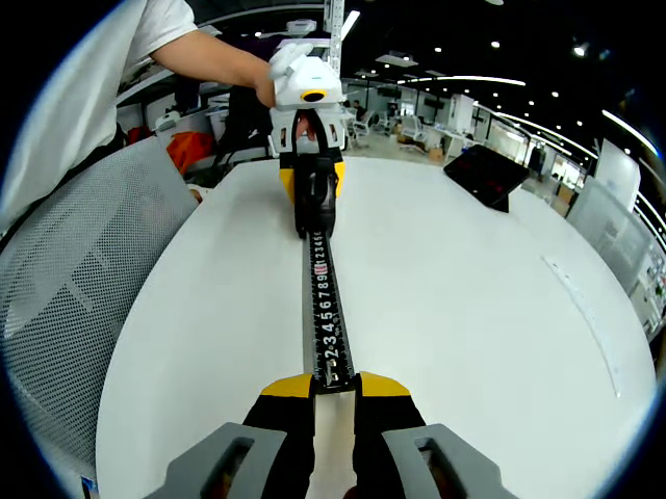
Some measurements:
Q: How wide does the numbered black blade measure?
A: Approx. 22 mm.
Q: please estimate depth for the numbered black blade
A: Approx. 119 mm.
